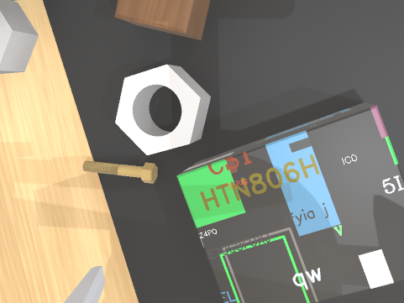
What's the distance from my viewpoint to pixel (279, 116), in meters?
0.20 m
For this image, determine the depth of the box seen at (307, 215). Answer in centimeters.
16 cm
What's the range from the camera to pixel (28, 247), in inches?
10 in
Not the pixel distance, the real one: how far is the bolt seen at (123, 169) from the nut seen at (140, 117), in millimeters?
31 mm
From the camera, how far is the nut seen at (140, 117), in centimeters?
20 cm
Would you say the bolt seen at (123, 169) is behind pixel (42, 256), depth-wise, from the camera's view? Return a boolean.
False
